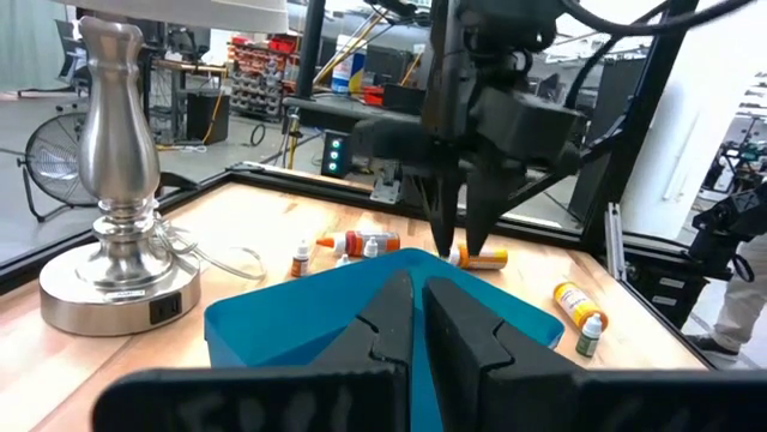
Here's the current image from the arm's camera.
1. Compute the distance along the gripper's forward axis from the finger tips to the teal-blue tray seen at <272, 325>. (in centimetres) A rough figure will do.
19
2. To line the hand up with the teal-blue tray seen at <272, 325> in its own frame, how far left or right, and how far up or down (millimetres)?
left 109, then down 144
